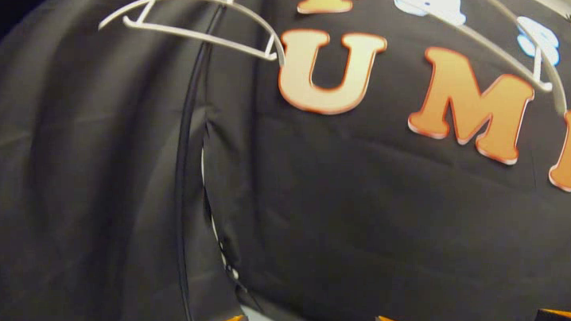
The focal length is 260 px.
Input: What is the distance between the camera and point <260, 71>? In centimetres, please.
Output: 78.2
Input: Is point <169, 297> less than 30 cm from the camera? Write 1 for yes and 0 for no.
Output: 0
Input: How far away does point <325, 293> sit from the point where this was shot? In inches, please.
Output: 33.6
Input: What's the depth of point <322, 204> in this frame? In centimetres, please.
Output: 78.7
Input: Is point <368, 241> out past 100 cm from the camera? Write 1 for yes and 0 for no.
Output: 0
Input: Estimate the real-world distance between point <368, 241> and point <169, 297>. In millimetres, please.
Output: 795
